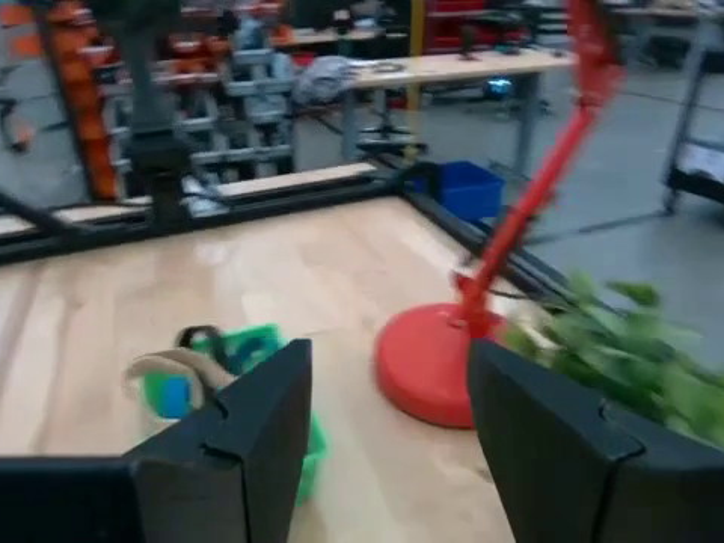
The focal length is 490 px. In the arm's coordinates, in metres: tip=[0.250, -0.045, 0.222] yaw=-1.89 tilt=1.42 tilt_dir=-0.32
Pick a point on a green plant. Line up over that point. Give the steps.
Green plant: at (611, 347)
Where the gripper would land: below the picture
Gap right in the picture ≈ 0.124 m
Gap up in the picture ≈ 0.109 m
Picture right, in the arm's axes = (cos(yaw), sin(yaw)) = (cos(-1.89), sin(-1.89)) = (-0.314, -0.949)
Picture up, in the arm's axes = (-sin(yaw), cos(yaw)) = (0.949, -0.314)
Move = gap right × picture right + gap up × picture up = 0.124 × (-0.314, -0.949) + 0.109 × (0.949, -0.314) = (0.065, -0.152) m
Goal = tip + move = (0.250, -0.045) + (0.065, -0.152) = (0.315, -0.197) m
Distance to move = √(0.065² + (-0.152)²) = 0.165 m
Lined up before the move (within 0.02 m)? 0.165 ≥ 0.02, so no
